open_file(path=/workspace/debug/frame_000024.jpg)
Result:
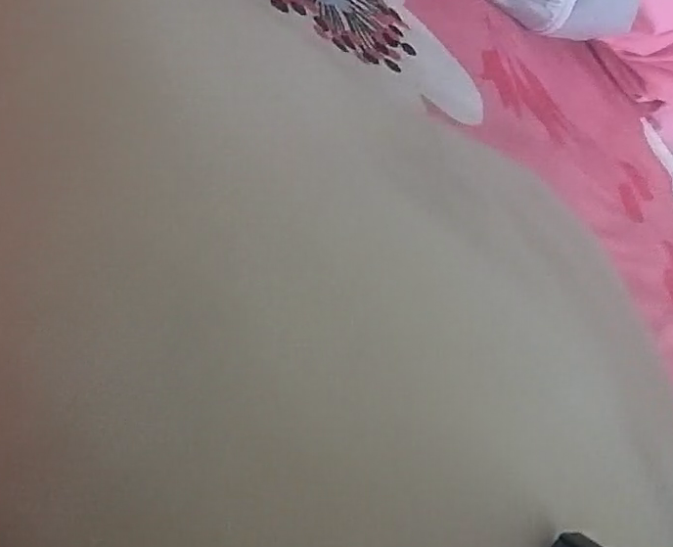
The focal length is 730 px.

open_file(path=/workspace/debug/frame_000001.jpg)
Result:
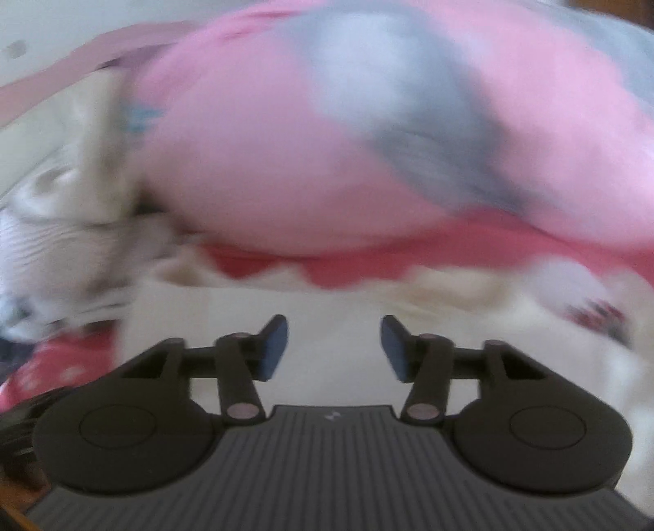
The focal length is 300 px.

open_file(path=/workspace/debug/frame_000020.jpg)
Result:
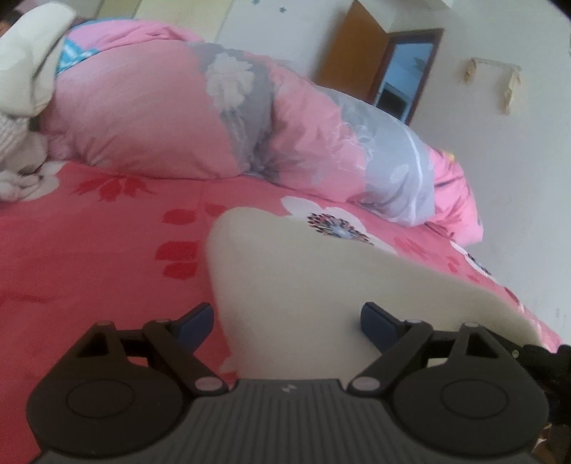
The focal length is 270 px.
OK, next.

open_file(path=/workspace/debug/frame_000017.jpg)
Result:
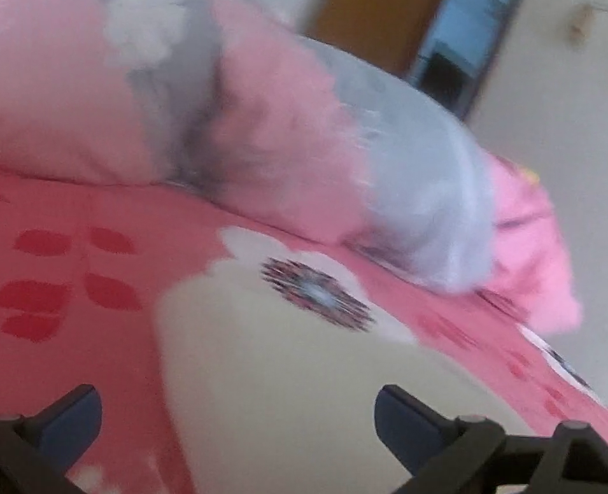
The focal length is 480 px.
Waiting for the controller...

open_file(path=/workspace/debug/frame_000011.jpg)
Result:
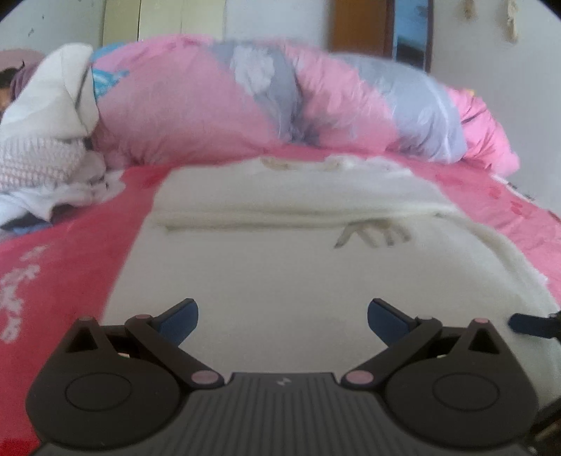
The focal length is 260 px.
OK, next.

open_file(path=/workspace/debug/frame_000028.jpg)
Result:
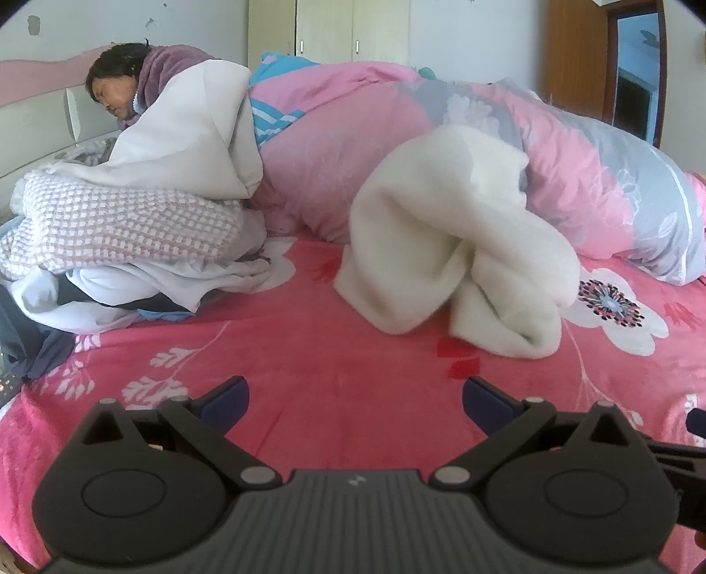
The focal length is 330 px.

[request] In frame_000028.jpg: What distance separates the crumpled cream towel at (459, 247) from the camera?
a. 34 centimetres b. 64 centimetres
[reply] a
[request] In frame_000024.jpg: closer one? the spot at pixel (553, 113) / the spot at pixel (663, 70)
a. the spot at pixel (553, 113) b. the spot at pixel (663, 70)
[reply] a
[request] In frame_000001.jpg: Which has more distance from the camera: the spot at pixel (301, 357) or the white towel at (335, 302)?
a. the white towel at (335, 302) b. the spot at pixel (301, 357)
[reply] a
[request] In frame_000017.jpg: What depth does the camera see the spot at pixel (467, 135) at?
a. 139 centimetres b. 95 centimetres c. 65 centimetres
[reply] c
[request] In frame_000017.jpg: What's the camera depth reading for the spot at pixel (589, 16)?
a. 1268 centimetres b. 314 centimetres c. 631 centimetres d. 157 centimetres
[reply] d
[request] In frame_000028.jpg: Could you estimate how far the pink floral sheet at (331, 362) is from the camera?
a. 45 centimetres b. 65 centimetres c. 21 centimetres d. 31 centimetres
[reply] d
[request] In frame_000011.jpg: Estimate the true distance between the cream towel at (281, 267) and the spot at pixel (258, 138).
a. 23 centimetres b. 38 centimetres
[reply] b
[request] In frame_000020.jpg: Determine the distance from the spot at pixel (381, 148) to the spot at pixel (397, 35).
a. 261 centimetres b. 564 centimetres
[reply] a
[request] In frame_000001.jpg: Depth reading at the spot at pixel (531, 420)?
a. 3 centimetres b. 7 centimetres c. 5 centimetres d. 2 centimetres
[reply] c
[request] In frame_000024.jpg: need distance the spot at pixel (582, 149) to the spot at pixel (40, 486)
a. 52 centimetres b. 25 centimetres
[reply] a
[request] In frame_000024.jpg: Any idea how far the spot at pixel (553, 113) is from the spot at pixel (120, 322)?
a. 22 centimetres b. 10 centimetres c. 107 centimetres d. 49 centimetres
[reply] d
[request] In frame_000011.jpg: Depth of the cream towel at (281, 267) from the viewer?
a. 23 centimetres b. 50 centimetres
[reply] a
